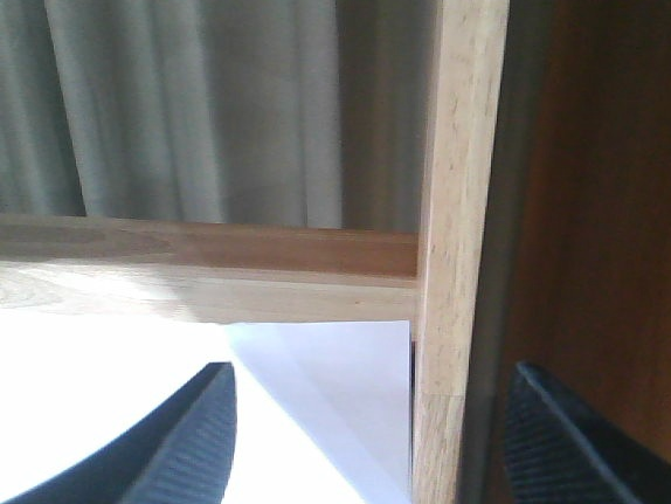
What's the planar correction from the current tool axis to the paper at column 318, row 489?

1.7 centimeters left, then 6.6 centimeters down

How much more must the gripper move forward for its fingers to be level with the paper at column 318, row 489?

4.8 centimeters

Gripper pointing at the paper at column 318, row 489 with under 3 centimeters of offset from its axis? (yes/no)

No

